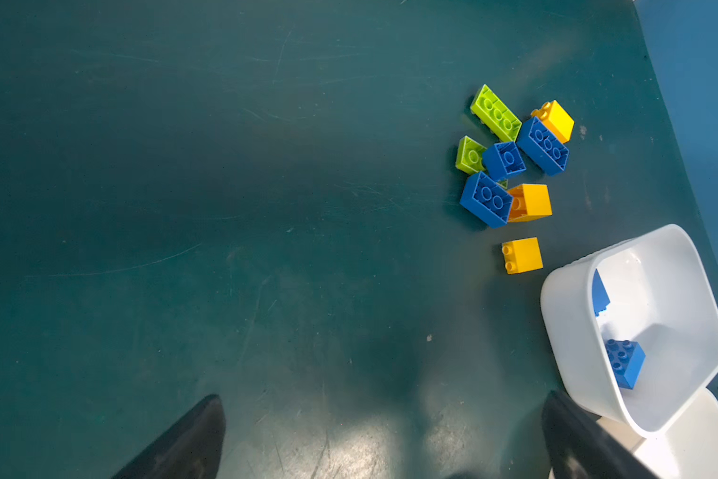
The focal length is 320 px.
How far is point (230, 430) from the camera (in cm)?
20.4
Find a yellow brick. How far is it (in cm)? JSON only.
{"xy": [522, 251], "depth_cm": 32.8}
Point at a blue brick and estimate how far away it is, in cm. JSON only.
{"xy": [487, 200], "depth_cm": 31.5}
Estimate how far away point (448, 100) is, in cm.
34.2
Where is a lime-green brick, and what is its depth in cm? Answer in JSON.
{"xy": [487, 106], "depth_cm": 35.3}
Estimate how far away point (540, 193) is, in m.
0.33
